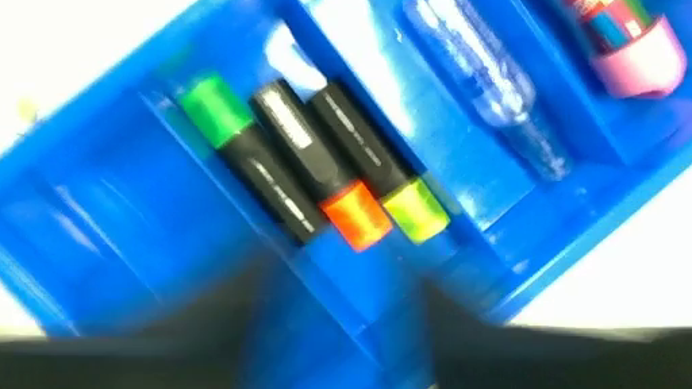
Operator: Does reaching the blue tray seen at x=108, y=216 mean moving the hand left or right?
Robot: left
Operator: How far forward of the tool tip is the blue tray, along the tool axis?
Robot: 8.7 cm
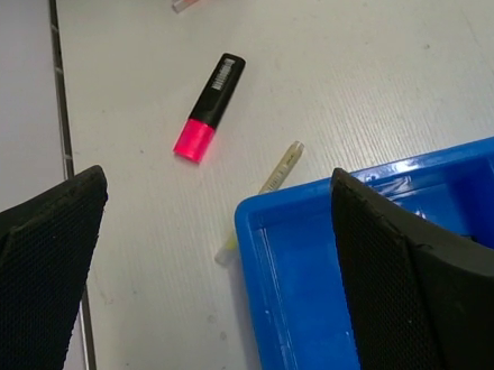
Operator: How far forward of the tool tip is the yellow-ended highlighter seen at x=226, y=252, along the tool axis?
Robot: 6.8 cm
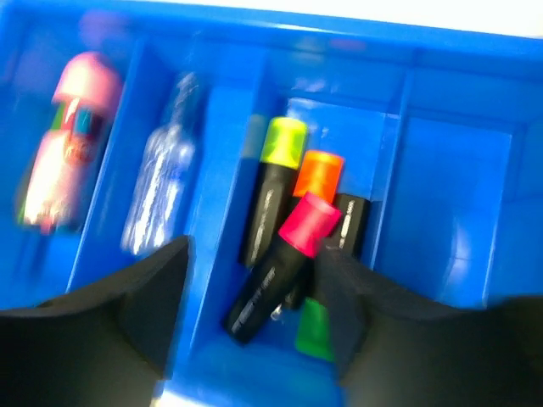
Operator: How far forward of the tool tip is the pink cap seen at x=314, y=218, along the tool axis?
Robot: 3.9 cm
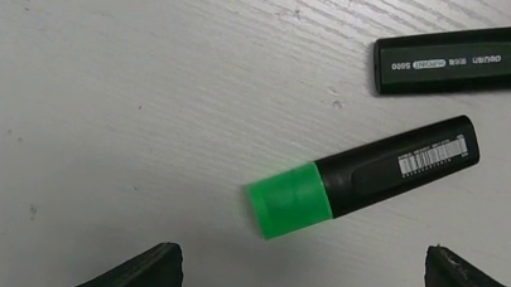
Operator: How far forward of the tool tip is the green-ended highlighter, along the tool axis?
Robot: 5.7 cm
